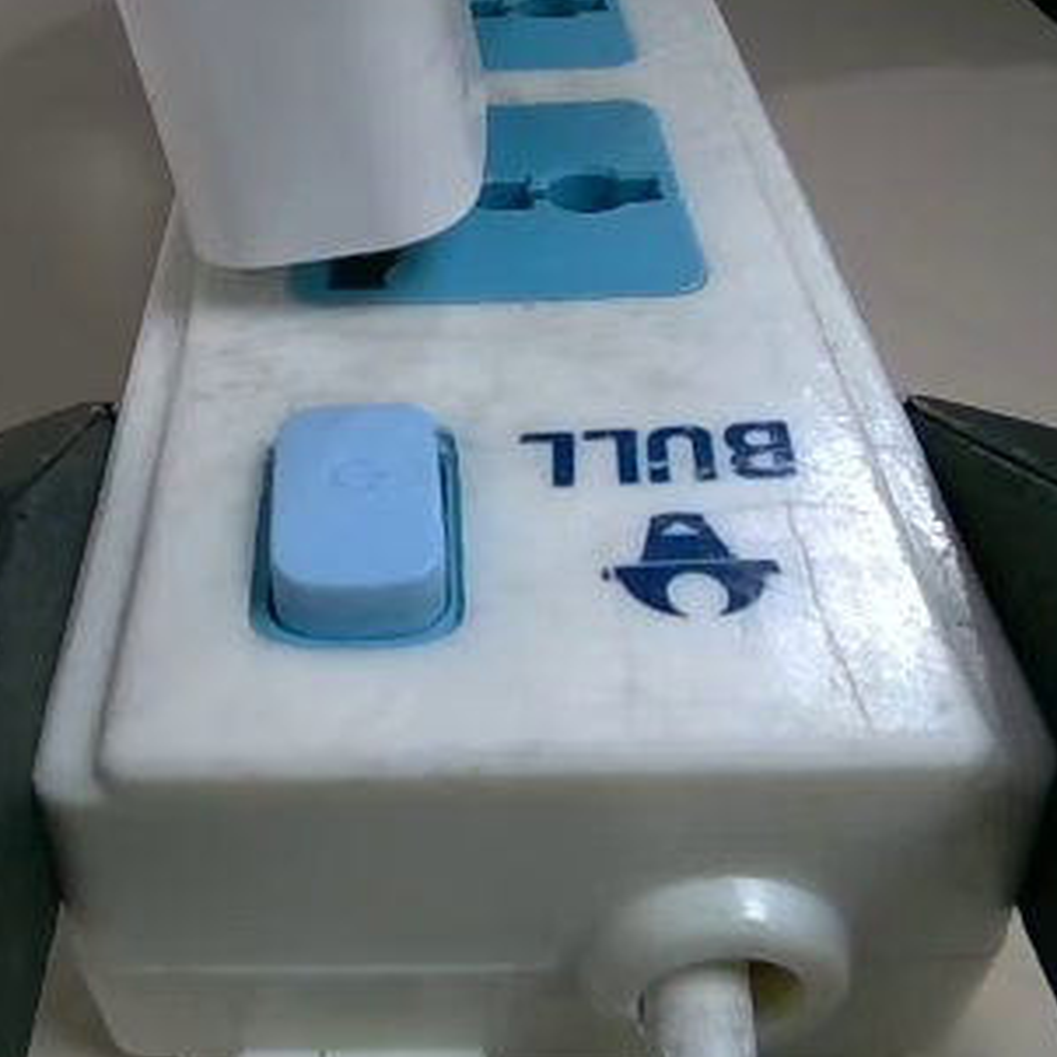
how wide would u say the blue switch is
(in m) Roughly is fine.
0.01 m
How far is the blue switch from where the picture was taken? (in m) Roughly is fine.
0.08 m
